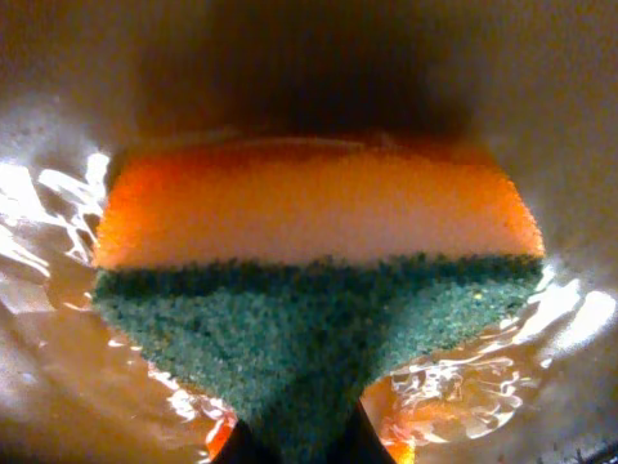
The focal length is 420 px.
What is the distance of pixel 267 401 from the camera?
0.06 m

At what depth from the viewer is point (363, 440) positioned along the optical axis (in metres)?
0.06

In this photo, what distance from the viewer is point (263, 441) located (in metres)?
0.06

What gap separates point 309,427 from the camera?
0.210ft

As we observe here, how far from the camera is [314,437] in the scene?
5.9cm
